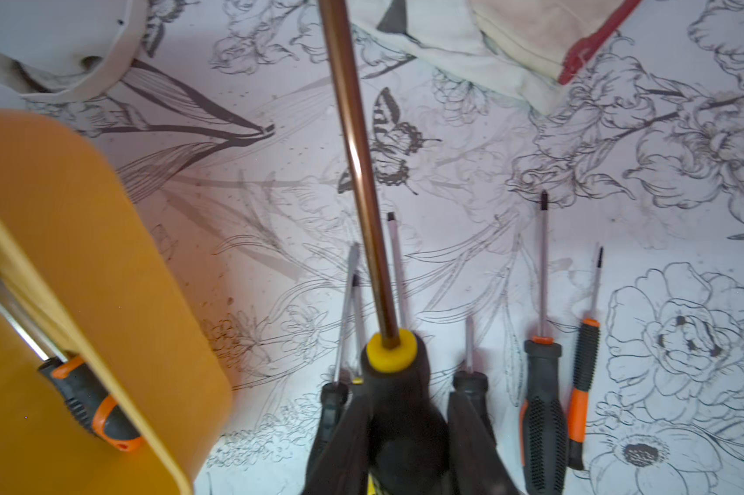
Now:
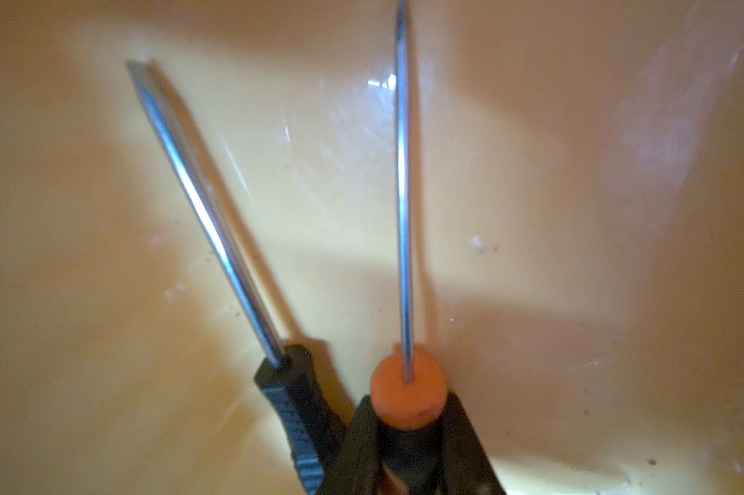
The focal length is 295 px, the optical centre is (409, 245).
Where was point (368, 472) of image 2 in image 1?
on the gripper
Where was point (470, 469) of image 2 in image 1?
on the gripper
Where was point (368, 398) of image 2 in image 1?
on the gripper
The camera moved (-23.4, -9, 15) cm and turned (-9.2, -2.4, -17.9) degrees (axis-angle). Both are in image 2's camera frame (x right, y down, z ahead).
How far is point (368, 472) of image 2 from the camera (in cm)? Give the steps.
Same point in image 1: it moves with the camera, so can't triangulate
Depth ≈ 6.8 cm
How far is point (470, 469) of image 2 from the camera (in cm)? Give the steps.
Same point in image 1: it moves with the camera, so can't triangulate
Depth ≈ 6.5 cm
